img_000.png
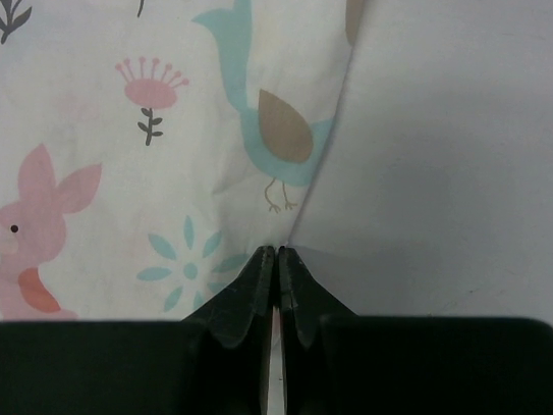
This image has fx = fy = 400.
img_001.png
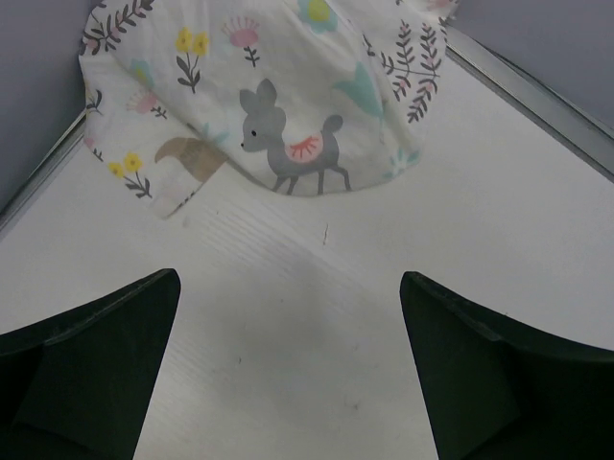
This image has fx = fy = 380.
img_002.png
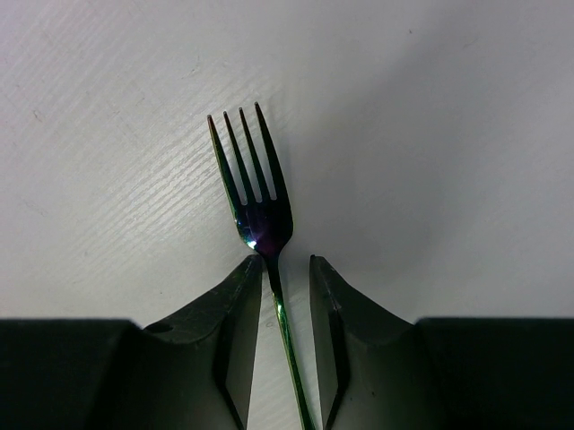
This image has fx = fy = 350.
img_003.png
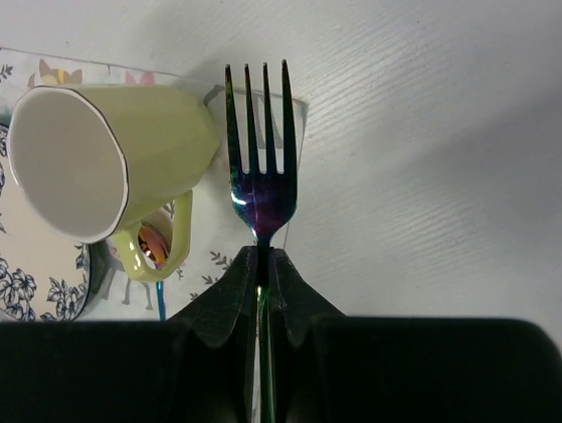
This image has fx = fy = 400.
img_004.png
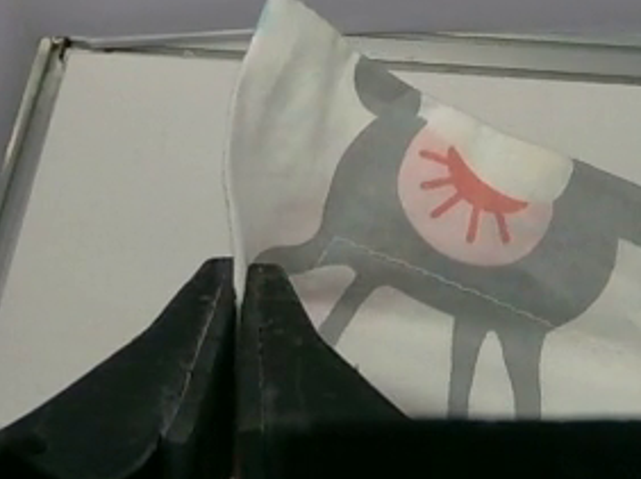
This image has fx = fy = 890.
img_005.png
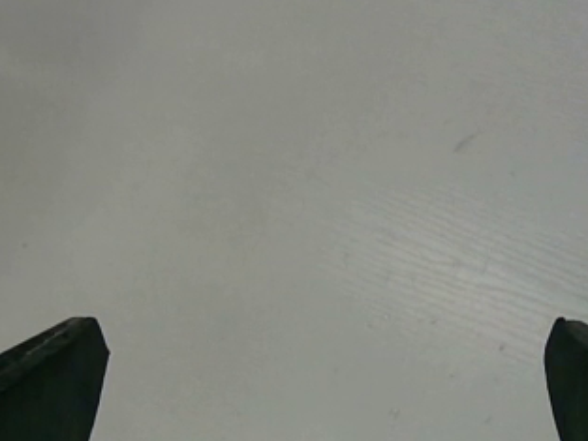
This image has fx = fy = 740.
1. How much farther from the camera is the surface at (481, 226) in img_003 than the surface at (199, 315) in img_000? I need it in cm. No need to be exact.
15
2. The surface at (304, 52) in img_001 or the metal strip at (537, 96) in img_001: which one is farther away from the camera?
metal strip at (537, 96) in img_001
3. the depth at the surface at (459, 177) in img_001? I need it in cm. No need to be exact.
31
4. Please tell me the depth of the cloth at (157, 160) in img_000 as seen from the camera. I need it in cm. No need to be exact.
14
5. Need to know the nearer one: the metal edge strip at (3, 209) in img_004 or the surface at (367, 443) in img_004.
surface at (367, 443) in img_004
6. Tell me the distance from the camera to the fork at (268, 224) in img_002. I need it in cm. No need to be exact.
14
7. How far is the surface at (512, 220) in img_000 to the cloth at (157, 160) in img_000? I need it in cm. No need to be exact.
13
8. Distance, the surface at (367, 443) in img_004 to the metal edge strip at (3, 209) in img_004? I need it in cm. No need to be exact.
64
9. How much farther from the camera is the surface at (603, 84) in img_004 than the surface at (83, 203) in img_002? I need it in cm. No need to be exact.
53
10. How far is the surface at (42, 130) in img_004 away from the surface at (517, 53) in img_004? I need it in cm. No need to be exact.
37
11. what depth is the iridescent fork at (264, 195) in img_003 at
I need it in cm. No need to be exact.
14
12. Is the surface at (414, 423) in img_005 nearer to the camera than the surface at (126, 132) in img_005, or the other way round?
surface at (414, 423) in img_005
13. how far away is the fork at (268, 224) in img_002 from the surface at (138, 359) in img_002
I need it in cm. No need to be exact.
10
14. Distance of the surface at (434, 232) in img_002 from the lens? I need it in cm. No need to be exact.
14
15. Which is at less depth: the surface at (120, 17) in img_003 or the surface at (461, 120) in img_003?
surface at (461, 120) in img_003
